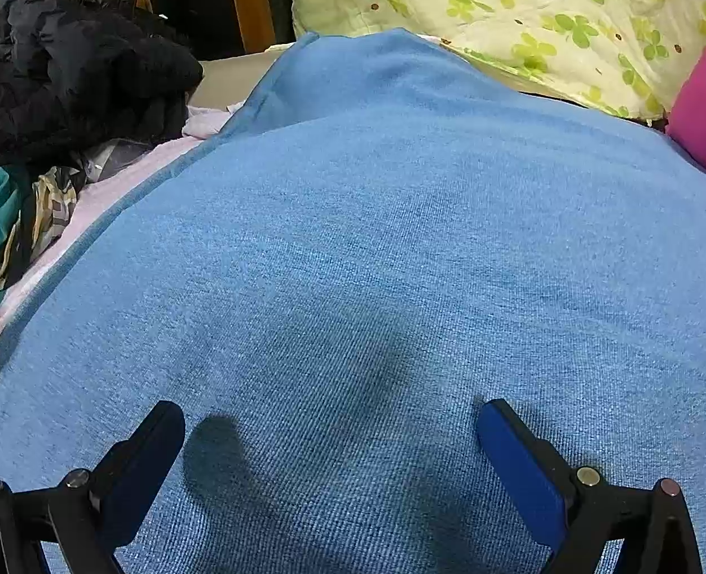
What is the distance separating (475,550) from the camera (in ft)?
0.241

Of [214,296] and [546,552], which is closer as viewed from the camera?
[546,552]

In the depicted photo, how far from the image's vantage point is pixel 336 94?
400mm

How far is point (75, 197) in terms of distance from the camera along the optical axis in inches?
11.93

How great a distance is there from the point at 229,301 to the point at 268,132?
0.268 m

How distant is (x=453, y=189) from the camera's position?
216 millimetres

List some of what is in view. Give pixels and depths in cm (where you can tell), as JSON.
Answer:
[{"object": "clover-print quilt", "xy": [526, 2]}, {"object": "blue blanket", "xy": [385, 267], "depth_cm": 16.6}]

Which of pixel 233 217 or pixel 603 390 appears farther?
pixel 233 217

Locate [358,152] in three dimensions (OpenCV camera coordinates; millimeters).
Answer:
(6, -112, 272)

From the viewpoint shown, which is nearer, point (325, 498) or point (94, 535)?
point (94, 535)

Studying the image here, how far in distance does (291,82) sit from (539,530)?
0.505 meters

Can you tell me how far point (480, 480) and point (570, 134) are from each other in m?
0.362

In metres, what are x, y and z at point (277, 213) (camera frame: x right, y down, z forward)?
(-0.046, -0.046, 0.208)

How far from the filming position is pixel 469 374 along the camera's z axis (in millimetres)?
121

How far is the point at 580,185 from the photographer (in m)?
0.214

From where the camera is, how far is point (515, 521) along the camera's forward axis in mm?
78

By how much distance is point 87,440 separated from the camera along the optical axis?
0.101 metres

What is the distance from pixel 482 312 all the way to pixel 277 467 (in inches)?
4.03
